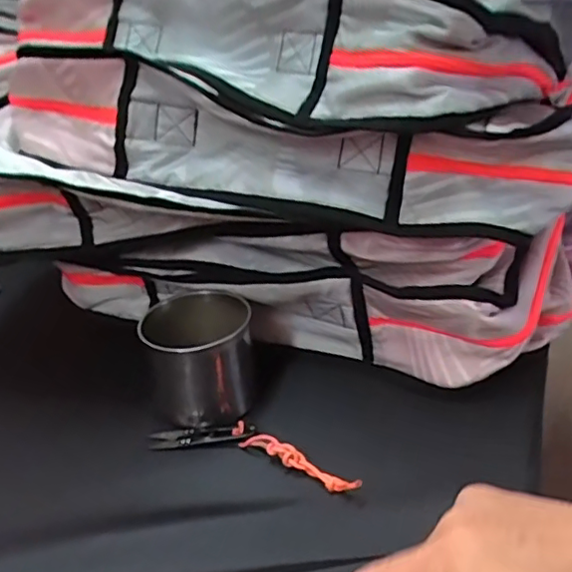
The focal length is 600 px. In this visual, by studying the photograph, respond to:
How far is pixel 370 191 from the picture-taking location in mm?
492

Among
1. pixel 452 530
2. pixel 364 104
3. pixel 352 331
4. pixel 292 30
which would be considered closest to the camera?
pixel 452 530

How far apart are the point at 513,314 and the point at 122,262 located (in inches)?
15.12

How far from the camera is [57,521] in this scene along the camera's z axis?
46.2 centimetres

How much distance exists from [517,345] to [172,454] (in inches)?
12.30

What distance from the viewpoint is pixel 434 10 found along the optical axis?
1.391 feet

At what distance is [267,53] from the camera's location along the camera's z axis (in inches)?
20.48

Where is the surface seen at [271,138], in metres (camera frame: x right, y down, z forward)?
(-0.012, -0.125, 0.504)

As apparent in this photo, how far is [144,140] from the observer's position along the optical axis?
52.5 cm

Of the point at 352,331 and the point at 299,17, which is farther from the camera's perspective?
the point at 352,331

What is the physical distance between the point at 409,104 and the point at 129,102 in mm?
239

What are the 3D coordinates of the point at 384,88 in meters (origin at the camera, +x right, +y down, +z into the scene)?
(0.073, -0.148, 0.447)

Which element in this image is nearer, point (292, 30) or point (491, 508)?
point (491, 508)

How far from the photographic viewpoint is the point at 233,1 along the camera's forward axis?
52.3cm

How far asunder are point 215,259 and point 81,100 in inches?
7.68

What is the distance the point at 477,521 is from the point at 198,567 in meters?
0.24

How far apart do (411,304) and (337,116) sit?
168 mm

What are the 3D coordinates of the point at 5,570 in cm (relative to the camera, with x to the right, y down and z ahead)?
(-19.7, 19.9, 41.8)

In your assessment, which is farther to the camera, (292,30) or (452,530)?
(292,30)

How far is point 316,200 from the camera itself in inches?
19.60

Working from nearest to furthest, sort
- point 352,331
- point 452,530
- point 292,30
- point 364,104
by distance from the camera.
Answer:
1. point 452,530
2. point 364,104
3. point 292,30
4. point 352,331

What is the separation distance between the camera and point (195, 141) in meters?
0.53

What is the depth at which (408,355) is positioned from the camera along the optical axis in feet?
1.82
